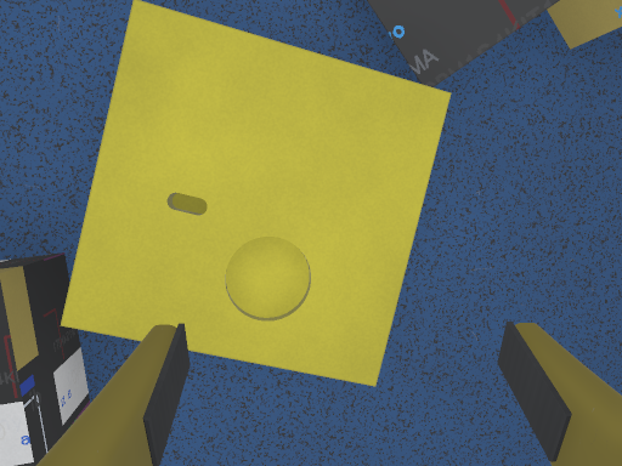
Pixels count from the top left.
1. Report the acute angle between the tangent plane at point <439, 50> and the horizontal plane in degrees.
37 deg
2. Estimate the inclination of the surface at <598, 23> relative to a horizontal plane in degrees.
90 deg
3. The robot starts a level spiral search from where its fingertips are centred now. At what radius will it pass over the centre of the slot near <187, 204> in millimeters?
50mm
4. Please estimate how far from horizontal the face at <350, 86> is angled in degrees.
0 deg
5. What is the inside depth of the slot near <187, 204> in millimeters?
9mm
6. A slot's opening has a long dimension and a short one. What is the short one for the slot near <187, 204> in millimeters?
5mm
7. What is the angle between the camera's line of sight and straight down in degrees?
9 deg
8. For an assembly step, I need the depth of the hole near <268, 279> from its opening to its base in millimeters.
4mm
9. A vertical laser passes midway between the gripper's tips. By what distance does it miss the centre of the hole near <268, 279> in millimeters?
21mm
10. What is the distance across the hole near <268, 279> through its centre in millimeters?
24mm
